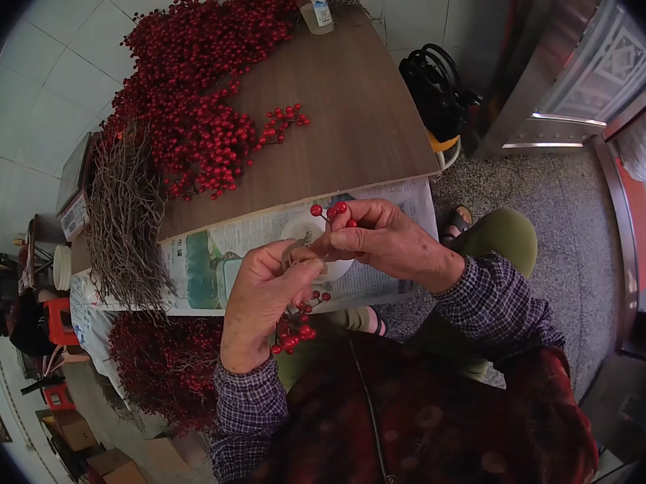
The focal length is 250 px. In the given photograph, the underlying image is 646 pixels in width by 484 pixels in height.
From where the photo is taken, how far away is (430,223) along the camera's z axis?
13.50 inches

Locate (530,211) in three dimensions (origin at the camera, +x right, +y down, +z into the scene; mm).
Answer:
(810, -124, 711)

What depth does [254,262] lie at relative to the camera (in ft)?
0.743

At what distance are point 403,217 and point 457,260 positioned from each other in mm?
79

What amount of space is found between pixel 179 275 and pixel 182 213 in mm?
125

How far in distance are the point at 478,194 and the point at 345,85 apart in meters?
0.666

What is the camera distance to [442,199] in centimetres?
81.0

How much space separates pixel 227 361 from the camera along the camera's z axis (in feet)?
0.749

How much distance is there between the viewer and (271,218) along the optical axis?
403mm

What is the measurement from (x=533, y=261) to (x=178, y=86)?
0.777m

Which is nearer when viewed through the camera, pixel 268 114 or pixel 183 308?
pixel 268 114

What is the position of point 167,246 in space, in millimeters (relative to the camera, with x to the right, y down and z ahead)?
(-333, 8, 455)

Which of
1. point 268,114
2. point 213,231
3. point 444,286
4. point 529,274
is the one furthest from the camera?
point 213,231

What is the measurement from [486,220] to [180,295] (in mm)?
582

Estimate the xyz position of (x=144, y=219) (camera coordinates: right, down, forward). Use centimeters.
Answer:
(-37.5, -4.7, 42.0)

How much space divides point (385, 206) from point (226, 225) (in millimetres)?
297

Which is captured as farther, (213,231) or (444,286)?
(213,231)

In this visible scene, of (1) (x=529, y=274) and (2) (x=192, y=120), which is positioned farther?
(2) (x=192, y=120)

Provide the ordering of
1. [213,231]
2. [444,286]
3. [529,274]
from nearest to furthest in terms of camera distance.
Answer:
[444,286]
[529,274]
[213,231]

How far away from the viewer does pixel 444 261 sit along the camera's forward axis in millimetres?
238

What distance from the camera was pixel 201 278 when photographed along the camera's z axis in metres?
0.426

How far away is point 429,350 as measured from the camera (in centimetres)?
36.4

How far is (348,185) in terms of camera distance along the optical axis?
1.181 feet
